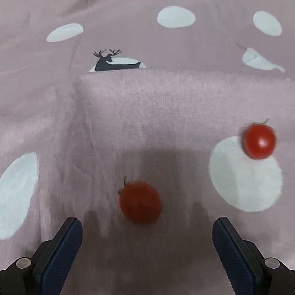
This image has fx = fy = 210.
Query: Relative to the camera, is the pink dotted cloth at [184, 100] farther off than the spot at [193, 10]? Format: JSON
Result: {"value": false}
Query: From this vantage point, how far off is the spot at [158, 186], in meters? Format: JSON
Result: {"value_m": 0.157}
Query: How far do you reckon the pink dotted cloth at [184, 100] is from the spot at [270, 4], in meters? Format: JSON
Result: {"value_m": 0.402}
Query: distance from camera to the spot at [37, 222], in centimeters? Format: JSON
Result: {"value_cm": 10.9}
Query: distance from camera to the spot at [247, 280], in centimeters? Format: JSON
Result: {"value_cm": 6.3}
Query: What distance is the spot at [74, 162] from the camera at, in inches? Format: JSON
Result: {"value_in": 5.7}
